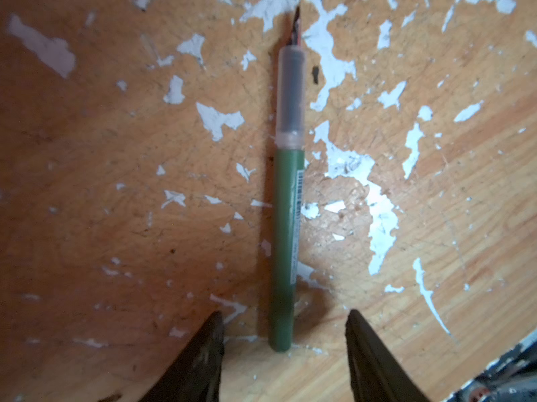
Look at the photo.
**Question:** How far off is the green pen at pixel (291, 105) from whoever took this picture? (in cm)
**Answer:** It's 8 cm away.

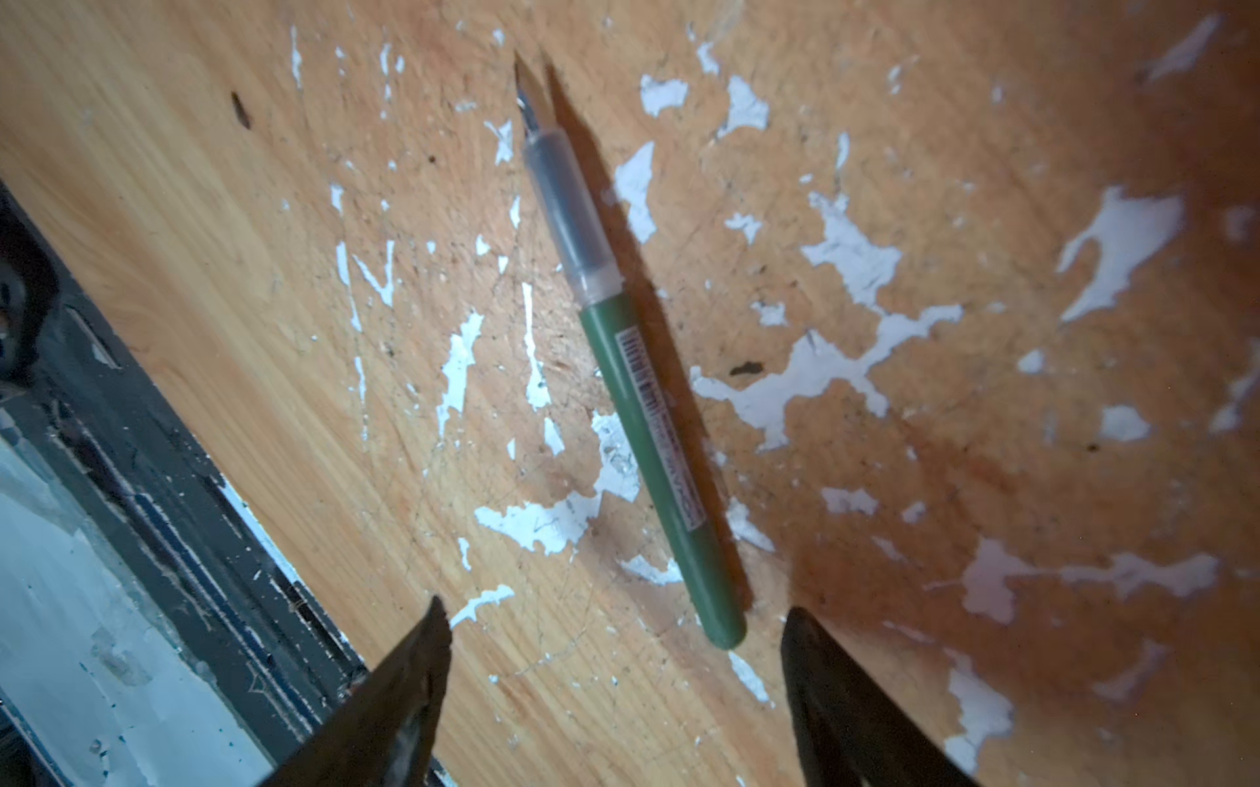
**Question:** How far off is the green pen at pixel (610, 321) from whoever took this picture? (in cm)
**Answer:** It's 9 cm away.

